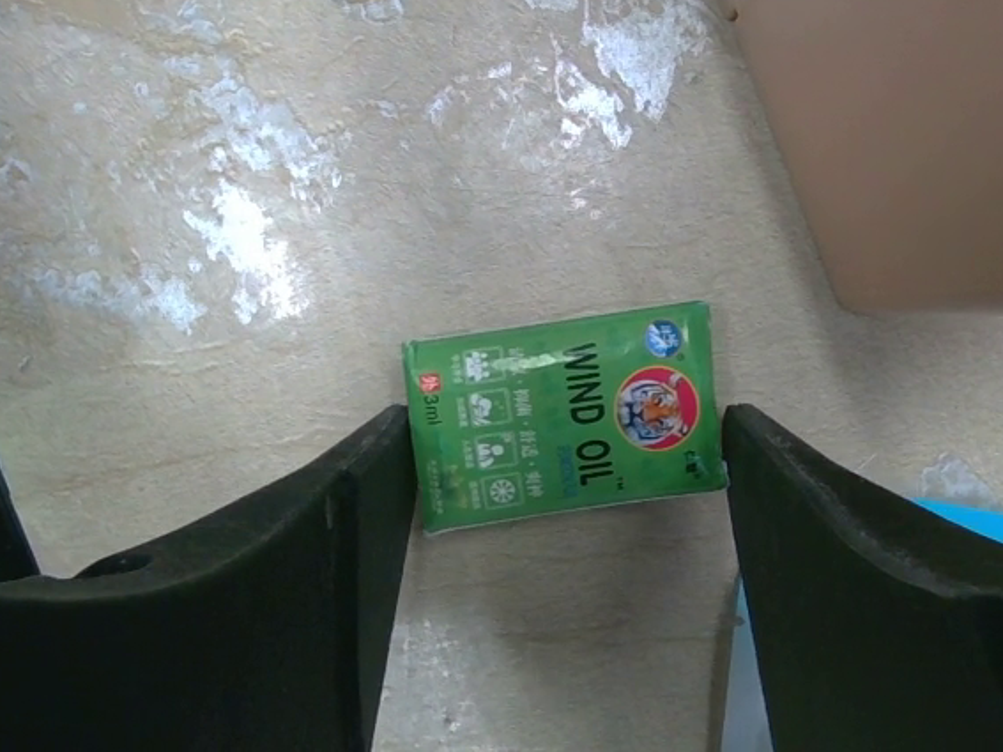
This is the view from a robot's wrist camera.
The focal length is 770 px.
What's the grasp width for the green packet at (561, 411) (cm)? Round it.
3
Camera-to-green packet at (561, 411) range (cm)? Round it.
14
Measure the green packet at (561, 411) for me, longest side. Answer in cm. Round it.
5
